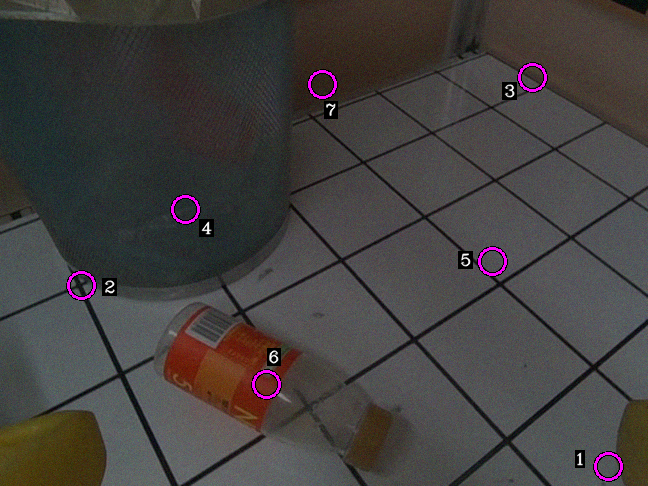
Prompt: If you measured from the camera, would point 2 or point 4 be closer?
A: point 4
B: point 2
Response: A

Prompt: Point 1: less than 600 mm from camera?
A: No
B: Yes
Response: B

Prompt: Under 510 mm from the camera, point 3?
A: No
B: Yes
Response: A

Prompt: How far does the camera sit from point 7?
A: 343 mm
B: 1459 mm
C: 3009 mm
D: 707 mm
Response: D

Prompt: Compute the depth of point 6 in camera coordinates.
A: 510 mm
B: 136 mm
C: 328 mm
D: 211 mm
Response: C

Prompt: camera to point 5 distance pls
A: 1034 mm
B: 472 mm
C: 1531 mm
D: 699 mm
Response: B

